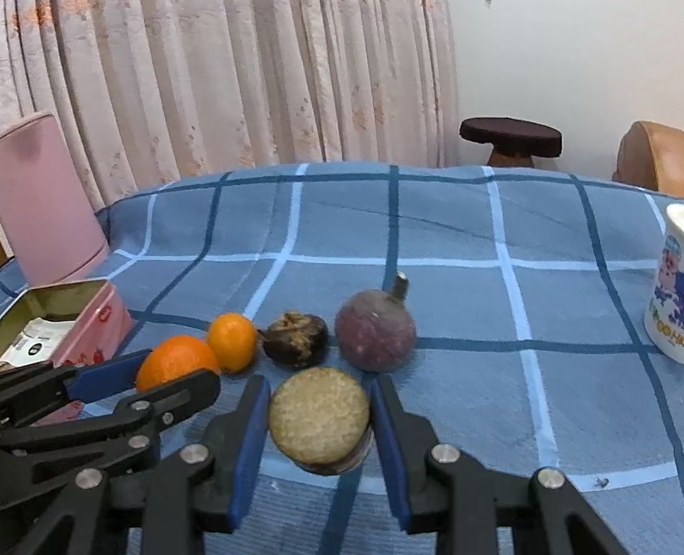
### How far is the cut brown slice near (319, 419) from where the picture was taken in centimetres?
Roughly 10.5 centimetres

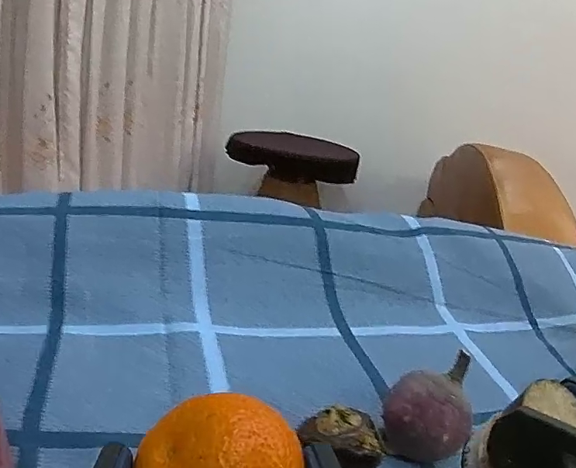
### How far is the blue checked cloth near (129, 294) from where the picture was taken in centimetres?
Roughly 32.6 centimetres

